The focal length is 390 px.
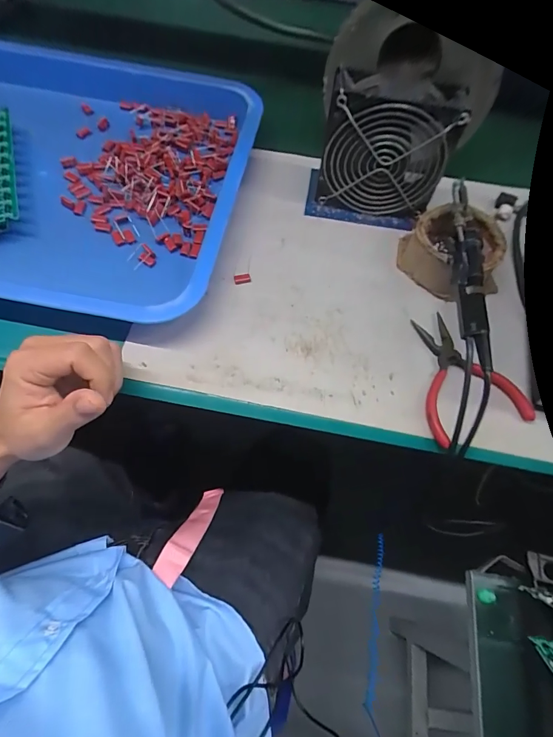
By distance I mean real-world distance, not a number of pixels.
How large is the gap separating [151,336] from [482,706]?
1.910 ft

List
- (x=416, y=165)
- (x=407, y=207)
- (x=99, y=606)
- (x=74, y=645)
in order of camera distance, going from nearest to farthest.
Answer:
(x=74, y=645) < (x=99, y=606) < (x=416, y=165) < (x=407, y=207)

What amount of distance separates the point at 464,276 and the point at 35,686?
424mm

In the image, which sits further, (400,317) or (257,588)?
(257,588)

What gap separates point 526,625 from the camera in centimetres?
50.5

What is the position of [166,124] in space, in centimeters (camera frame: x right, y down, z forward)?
(-12.9, -28.6, 45.4)

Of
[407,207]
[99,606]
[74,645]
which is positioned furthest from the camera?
[407,207]

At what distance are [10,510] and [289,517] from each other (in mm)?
318

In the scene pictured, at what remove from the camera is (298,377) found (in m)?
0.35

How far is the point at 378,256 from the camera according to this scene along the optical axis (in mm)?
413

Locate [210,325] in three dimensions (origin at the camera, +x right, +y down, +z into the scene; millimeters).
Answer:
(-63, -41, 369)

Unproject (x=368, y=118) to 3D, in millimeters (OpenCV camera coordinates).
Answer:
(83, -225, 349)

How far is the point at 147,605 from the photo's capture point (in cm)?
35.6

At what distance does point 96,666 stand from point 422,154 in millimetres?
495

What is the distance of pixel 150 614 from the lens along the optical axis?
348 millimetres

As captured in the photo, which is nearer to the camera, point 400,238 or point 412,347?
point 412,347

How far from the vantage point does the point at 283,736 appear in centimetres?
78.2

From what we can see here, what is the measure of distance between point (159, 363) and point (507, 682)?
0.57 metres

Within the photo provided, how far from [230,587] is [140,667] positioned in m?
0.15

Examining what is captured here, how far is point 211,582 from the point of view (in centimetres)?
41.7

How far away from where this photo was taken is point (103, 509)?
473 millimetres

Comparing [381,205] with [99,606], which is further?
[381,205]

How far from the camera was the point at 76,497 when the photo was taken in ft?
1.53
